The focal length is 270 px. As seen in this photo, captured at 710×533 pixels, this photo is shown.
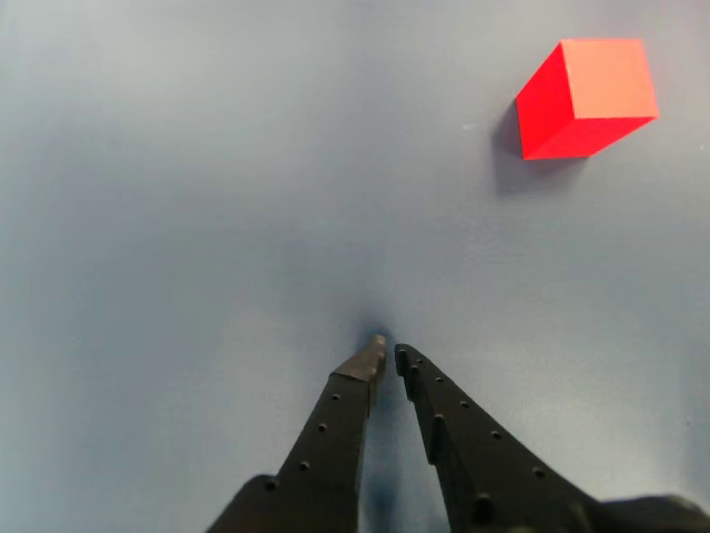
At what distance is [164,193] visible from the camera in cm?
13.3

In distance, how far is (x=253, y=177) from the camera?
0.430 ft

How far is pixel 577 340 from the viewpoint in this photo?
0.381ft

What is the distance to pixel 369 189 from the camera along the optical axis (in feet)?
0.418

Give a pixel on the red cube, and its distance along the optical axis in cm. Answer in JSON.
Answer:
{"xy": [584, 98], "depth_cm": 9.8}

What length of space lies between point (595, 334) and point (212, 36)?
0.231m

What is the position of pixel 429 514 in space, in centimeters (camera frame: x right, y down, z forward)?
(3.4, 10.2, 11.2)

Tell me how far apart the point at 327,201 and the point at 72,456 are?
16.8 centimetres

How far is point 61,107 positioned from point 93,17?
0.055m

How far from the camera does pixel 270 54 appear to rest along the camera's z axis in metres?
0.136

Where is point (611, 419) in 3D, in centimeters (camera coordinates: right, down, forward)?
(11.0, 6.4, 11.2)

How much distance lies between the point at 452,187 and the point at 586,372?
0.097 metres

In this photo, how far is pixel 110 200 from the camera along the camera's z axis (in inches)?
5.28

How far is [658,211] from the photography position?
0.390ft

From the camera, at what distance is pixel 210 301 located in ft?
0.415
